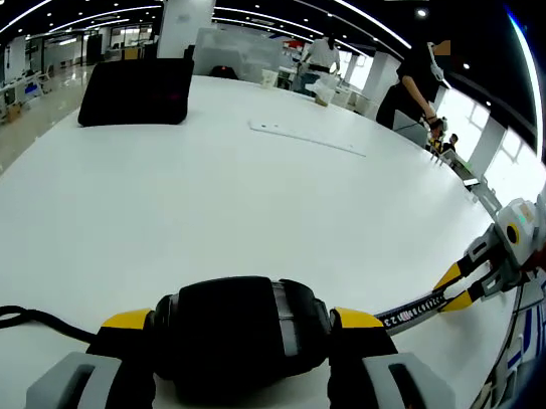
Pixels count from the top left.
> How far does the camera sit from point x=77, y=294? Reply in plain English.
The depth is 10.3 cm.
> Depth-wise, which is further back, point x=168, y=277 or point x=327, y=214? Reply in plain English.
Point x=327, y=214.
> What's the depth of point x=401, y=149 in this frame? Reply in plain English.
It's 81.8 cm away.
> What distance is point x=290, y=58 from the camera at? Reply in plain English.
382.0 cm.
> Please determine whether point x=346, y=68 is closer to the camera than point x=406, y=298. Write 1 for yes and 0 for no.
0
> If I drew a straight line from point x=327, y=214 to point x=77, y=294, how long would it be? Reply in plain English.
I get 28.6 cm.
